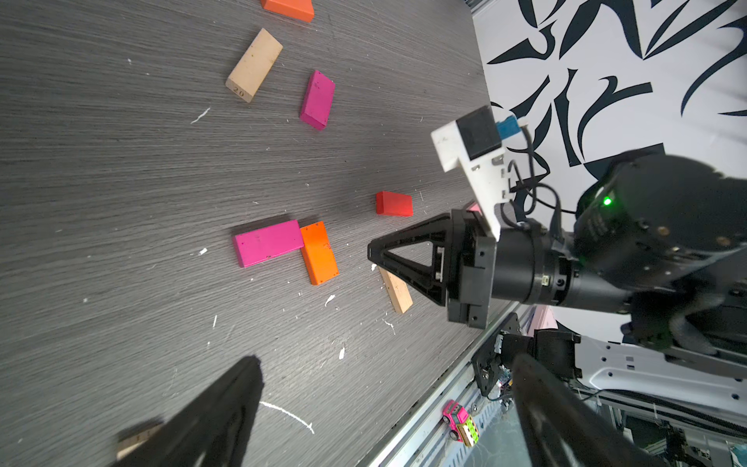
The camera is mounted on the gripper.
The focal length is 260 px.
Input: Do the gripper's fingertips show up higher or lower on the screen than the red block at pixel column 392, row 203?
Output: lower
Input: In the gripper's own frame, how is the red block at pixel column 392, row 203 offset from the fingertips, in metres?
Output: right: 0.018 m, down: 0.054 m, forward: 0.282 m
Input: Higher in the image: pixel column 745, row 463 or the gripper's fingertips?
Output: the gripper's fingertips
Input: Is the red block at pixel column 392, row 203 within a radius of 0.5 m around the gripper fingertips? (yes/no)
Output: yes
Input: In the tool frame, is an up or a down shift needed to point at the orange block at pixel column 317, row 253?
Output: down
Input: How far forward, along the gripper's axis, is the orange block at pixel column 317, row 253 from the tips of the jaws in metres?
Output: 0.175 m
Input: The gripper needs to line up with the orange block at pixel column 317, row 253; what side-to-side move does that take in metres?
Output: left: 0.067 m
